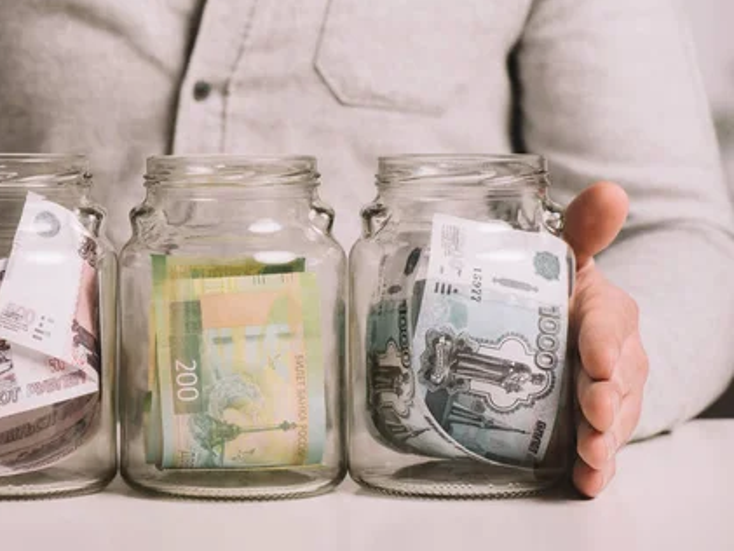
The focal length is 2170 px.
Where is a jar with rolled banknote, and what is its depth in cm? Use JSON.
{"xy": [4, 332], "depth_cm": 87.0}
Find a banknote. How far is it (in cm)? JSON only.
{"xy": [492, 339], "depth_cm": 87.3}
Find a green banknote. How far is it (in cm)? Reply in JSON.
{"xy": [236, 368], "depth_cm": 87.3}
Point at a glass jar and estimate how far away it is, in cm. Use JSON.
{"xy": [461, 330], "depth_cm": 87.2}
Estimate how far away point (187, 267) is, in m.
0.883
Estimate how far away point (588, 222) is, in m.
0.933
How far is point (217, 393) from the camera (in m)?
0.873
